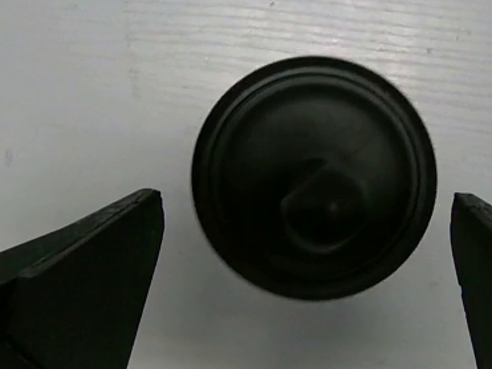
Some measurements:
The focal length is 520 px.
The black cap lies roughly 1.3 inches from the fingertips.
